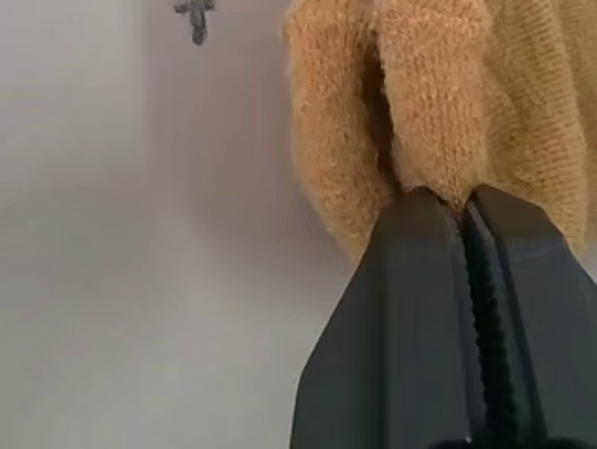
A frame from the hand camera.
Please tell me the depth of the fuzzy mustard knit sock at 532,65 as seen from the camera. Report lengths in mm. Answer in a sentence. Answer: The fuzzy mustard knit sock at 532,65 appears at a camera distance of 119 mm.
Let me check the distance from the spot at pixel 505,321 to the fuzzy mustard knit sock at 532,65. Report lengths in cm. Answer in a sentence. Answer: The segment joining the spot at pixel 505,321 and the fuzzy mustard knit sock at 532,65 has a length of 6.5 cm.
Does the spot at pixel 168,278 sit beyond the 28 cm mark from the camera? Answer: No.
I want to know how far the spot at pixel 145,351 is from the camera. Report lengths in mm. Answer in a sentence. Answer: Seen from the camera, the spot at pixel 145,351 lies at a depth of 112 mm.
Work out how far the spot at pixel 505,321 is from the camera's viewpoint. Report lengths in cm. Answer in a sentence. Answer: The camera sees the spot at pixel 505,321 at a depth of 6.9 cm.
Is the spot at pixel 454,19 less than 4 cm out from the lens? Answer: No.
